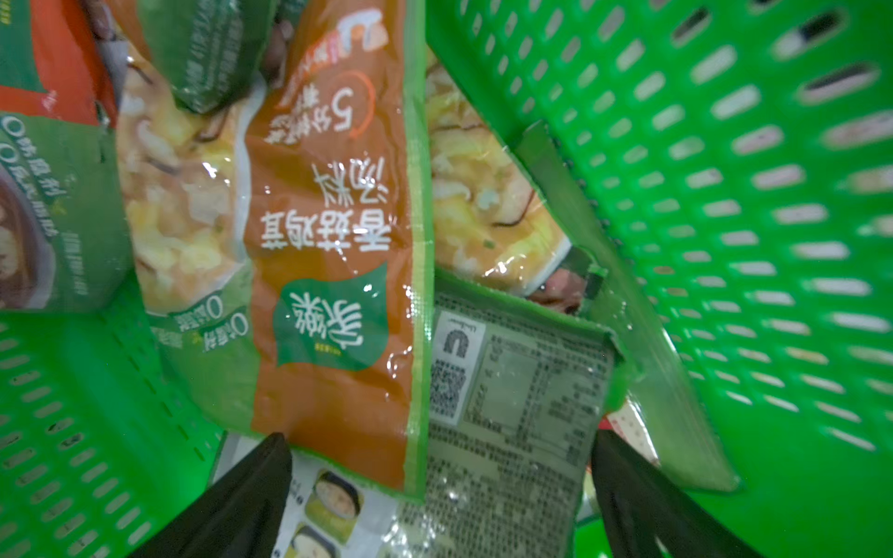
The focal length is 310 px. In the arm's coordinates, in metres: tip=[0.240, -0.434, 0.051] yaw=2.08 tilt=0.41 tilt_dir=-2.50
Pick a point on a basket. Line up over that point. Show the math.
Basket: pixel (724, 193)
Spot straight below the gripper: (441, 448)
Error right in the picture ≈ 0.062 m
Error up in the picture ≈ 0.067 m
Picture right, in the arm's axes = (cos(yaw), sin(yaw)) = (cos(2.08), sin(2.08)) = (-0.487, 0.873)
Picture up, in the arm's axes = (-sin(yaw), cos(yaw)) = (-0.873, -0.487)
Move = error right × picture right + error up × picture up = 0.062 × (-0.487, 0.873) + 0.067 × (-0.873, -0.487) = (-0.089, 0.021) m
Goal = tip + move = (0.240, -0.434) + (-0.089, 0.021) = (0.151, -0.413) m
Distance to move = √((-0.089)² + 0.021²) = 0.091 m
Lined up before the move (within 0.02 m)? 0.091 ≥ 0.02, so no
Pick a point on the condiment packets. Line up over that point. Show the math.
Condiment packets: pixel (329, 241)
Spot straight below the gripper: (441, 448)
Error right in the picture ≈ -0.028 m
Error up in the picture ≈ 0.059 m
Picture right, in the arm's axes = (cos(yaw), sin(yaw)) = (cos(2.08), sin(2.08)) = (-0.487, 0.873)
Picture up, in the arm's axes = (-sin(yaw), cos(yaw)) = (-0.873, -0.487)
Move = error right × picture right + error up × picture up = -0.028 × (-0.487, 0.873) + 0.059 × (-0.873, -0.487) = (-0.038, -0.053) m
Goal = tip + move = (0.240, -0.434) + (-0.038, -0.053) = (0.202, -0.487) m
Distance to move = √((-0.038)² + (-0.053)²) = 0.065 m
Lined up before the move (within 0.02 m)? 0.065 ≥ 0.02, so no
